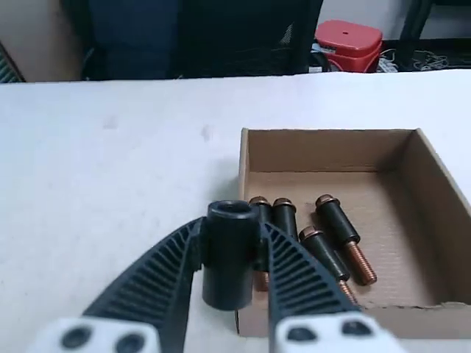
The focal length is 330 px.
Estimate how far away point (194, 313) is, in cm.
22.3
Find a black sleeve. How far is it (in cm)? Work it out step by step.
Position in the image: (229, 249)
Edges: (203, 253), (258, 257)
Span in pixels = √((258 − 203)² + (257 − 253)²) = 55 px
Actual span ≈ 2.1 cm
Distance = focal length × actual span / span in pixels = 330 × 2.1 / 55 = 12.6 cm
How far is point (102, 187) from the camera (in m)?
0.31
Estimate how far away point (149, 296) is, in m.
0.09
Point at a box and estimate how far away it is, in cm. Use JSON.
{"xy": [441, 183], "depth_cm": 24.5}
